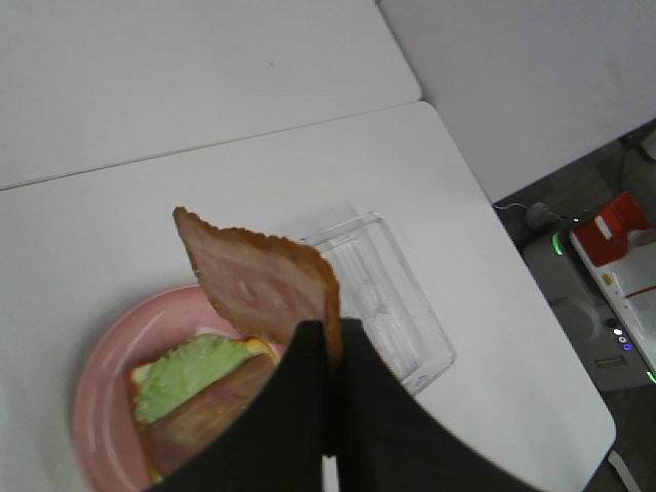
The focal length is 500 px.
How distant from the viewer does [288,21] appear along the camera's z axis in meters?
0.727

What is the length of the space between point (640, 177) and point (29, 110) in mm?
3310

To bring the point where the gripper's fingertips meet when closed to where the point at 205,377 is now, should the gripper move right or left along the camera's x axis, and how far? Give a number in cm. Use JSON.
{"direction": "left", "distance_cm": 10.3}

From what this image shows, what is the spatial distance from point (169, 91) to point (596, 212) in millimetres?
1808

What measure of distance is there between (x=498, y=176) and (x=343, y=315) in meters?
0.382

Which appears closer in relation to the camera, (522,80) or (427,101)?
(522,80)

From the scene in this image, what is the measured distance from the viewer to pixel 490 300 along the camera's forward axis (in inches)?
28.38

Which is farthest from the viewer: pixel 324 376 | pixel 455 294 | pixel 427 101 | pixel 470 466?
pixel 427 101

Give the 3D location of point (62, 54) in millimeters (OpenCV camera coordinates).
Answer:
(-268, -171, 518)

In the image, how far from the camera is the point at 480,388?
64.3 centimetres

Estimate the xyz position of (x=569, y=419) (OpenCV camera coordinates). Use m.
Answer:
(0.338, 0.272, 0.709)

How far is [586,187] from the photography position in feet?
8.575

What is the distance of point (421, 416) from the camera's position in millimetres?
78

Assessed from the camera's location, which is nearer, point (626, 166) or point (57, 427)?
point (57, 427)

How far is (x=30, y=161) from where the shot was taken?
1.511ft

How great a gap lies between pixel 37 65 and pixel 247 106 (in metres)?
0.223

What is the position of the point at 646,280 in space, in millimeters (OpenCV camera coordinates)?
(1120, 198, 1786)

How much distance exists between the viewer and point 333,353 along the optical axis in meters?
0.101

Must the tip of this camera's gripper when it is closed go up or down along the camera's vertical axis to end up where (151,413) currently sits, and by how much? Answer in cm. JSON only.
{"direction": "down", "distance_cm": 11.8}

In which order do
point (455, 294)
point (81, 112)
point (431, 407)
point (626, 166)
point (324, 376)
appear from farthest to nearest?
point (626, 166) > point (455, 294) > point (431, 407) > point (81, 112) > point (324, 376)

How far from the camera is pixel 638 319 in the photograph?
1854 millimetres

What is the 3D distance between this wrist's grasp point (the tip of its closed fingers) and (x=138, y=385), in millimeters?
339

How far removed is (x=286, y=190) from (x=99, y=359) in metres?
0.279

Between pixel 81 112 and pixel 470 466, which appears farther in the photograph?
pixel 81 112

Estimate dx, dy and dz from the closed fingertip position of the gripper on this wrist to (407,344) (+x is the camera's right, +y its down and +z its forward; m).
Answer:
(0.097, 0.113, 0.485)

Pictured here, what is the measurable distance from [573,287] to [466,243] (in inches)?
55.24

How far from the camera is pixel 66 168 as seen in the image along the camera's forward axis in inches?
18.68
